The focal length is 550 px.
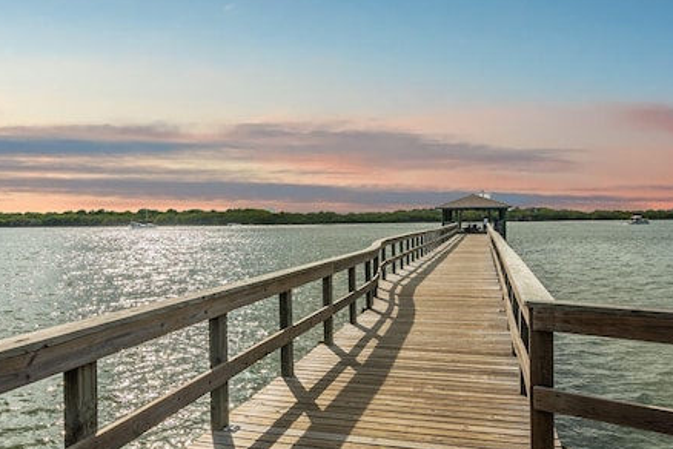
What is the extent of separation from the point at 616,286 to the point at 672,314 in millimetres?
24655

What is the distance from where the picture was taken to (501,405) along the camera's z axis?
5048mm

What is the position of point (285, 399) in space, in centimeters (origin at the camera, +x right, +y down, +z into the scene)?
(-50, 168, 521)

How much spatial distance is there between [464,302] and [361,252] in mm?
3306

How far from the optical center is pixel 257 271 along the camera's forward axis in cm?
3631

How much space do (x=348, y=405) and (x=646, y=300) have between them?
1934cm

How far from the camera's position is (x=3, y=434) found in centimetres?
822

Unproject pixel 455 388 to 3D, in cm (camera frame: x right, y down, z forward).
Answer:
(120, 167, 560)

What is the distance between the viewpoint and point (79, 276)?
131 feet

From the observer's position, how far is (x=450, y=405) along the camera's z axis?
507 centimetres

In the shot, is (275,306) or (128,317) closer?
(128,317)

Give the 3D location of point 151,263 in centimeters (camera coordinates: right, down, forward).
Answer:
(-1826, 391, 5294)

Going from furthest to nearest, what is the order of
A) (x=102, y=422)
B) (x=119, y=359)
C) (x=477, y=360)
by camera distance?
(x=119, y=359), (x=102, y=422), (x=477, y=360)

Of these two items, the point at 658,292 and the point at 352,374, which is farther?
the point at 658,292

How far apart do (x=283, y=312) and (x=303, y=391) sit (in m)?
0.82

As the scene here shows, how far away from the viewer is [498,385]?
18.6 ft

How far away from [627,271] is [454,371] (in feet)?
99.1

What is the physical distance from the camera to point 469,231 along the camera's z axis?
46.9 m

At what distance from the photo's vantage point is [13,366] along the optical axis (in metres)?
2.20

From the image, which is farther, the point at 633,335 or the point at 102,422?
the point at 102,422

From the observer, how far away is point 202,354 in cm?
1328

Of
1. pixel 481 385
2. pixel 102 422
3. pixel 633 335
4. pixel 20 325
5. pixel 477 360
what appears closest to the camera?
pixel 633 335

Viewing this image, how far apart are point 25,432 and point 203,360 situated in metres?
4.80
